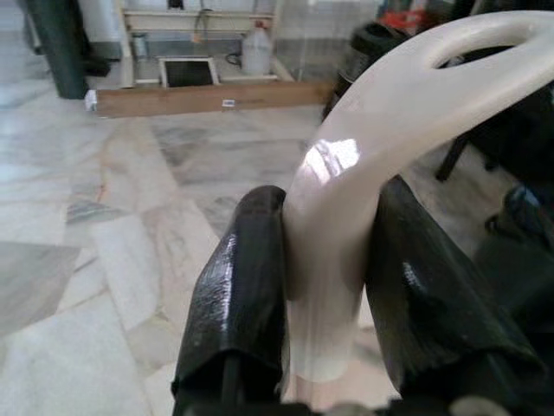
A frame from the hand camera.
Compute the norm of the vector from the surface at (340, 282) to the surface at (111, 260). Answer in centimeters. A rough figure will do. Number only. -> 98
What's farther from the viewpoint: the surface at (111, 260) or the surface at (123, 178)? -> surface at (123, 178)
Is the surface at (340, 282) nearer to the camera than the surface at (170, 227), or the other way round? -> surface at (340, 282)
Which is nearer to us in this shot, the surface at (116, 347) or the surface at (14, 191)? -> surface at (116, 347)
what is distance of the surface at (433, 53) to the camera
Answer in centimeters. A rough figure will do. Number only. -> 7
